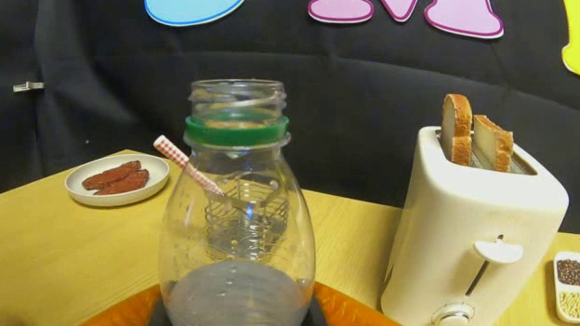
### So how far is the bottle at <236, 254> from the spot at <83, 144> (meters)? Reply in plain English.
I'd say 1.003 m.

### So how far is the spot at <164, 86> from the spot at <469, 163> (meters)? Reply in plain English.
I'd say 0.639 m.

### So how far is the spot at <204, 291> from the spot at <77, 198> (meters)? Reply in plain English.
I'd say 0.465 m.

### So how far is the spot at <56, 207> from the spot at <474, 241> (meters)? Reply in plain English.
I'd say 0.573 m.

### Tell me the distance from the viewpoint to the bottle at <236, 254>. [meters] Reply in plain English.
Depth: 0.089 m.

